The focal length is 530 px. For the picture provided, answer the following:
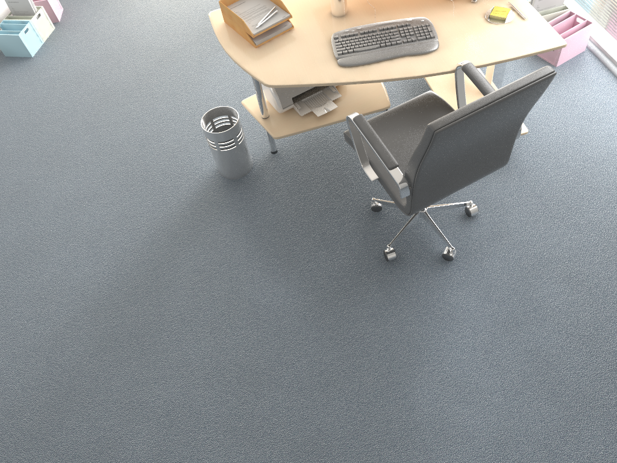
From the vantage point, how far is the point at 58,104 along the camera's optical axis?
3.69 meters

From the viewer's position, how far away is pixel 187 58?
12.5 ft

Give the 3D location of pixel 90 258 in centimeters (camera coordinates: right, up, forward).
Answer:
(-117, -15, 288)

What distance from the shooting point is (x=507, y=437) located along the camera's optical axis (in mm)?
2106

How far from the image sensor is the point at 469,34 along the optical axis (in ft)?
7.96

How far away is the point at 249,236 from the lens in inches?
112

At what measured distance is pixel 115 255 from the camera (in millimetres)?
2871

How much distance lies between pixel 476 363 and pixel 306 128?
1.45 meters

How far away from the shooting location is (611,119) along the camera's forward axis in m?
3.00

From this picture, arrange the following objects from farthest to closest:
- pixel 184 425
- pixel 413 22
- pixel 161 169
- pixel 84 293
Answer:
pixel 161 169
pixel 84 293
pixel 413 22
pixel 184 425

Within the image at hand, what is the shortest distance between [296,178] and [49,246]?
1.43m

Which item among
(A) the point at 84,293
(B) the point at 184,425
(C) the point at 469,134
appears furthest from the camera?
(A) the point at 84,293

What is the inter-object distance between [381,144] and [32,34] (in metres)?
3.30

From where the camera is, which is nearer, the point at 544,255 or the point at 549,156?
the point at 544,255

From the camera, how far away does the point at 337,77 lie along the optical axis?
2.37 metres

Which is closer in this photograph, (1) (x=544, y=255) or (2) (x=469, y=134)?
(2) (x=469, y=134)

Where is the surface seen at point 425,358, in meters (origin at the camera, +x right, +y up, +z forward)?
(0.51, -0.55, 2.33)

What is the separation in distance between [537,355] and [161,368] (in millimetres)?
1662

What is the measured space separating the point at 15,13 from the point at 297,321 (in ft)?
11.3

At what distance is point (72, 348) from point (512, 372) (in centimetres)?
202

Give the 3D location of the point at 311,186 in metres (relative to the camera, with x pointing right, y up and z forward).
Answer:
(0.02, 0.25, 2.98)

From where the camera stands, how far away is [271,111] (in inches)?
117

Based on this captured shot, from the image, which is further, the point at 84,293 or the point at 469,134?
the point at 84,293
